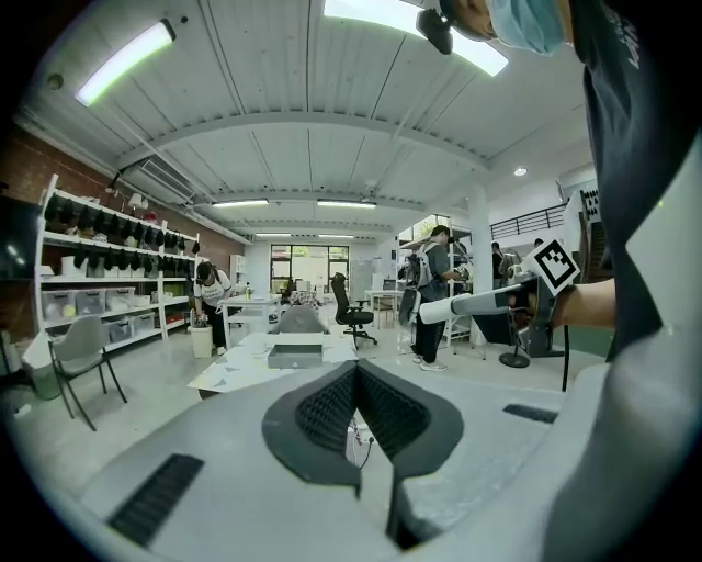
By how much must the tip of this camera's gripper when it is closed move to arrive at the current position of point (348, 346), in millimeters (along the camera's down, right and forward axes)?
(345, -34, 827)

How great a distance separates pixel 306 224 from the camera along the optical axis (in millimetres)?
4961

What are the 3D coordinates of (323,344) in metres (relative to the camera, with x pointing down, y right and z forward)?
(0.328, -0.149, 0.793)

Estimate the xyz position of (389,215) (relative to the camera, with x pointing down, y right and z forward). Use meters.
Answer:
(-1.891, 1.110, 4.685)

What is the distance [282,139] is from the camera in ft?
5.908

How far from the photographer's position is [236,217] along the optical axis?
14.213 ft

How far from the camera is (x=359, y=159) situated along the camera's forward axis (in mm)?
2342

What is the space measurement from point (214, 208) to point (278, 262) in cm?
243.3

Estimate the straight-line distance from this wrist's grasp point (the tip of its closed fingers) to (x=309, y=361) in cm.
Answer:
66.4

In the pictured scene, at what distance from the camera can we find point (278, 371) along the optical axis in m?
0.620

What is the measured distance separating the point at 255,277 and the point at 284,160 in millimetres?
3855

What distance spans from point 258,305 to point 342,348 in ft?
4.287

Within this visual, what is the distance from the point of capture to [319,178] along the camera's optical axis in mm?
2862

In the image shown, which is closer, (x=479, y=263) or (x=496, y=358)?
(x=496, y=358)

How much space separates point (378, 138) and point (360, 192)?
161.3cm

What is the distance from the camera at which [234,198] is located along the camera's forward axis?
119.65 inches

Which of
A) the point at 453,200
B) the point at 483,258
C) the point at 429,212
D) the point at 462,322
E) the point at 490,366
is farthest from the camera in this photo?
the point at 429,212

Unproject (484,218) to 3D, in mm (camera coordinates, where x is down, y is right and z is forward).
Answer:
(-1003, 2192, 2242)

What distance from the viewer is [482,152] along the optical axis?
174.5cm

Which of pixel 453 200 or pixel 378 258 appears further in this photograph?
pixel 378 258

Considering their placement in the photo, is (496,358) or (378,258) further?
(378,258)

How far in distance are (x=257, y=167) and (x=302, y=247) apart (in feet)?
9.512

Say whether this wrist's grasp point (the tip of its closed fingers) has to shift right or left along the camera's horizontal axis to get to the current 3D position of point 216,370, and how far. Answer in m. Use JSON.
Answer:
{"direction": "left", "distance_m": 0.584}

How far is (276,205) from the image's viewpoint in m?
3.876

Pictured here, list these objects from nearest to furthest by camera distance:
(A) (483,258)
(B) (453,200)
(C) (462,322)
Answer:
(A) (483,258), (C) (462,322), (B) (453,200)

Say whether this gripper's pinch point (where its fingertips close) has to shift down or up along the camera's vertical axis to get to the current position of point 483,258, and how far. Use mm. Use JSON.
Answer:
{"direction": "up", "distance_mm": 387}

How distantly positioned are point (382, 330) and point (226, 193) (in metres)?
4.605
